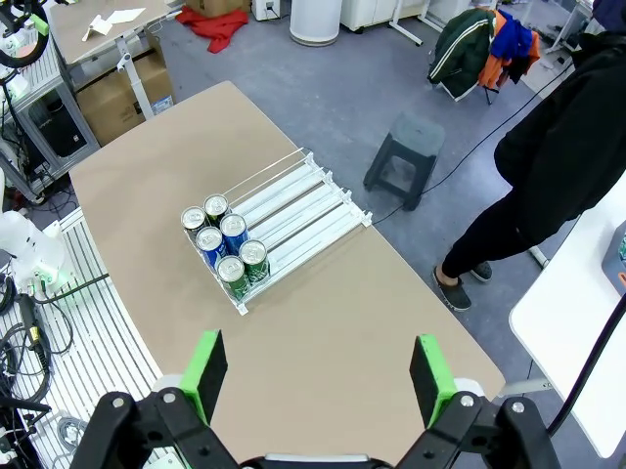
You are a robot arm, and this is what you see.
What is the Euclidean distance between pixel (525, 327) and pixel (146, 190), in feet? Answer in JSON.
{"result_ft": 3.5}
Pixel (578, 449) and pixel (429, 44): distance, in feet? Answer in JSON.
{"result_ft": 10.8}
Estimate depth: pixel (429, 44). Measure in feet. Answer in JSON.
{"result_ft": 8.7}
